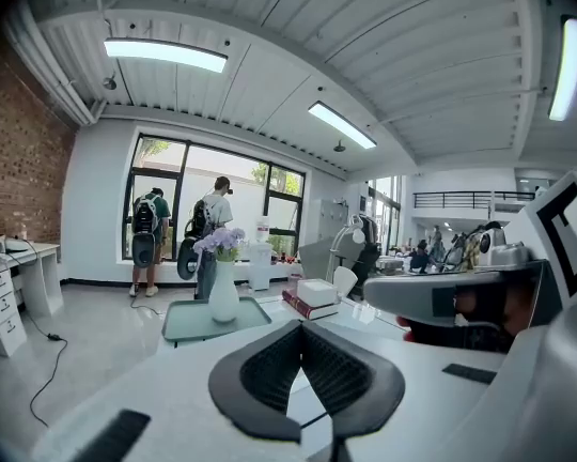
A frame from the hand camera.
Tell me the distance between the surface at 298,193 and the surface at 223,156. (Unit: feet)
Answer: 6.0 feet
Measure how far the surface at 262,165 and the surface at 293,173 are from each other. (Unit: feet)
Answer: 2.6 feet
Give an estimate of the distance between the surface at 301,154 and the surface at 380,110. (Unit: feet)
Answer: 6.1 feet
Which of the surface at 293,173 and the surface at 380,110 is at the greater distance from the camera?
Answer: The surface at 293,173
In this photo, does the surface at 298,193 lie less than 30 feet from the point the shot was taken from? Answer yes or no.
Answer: Yes
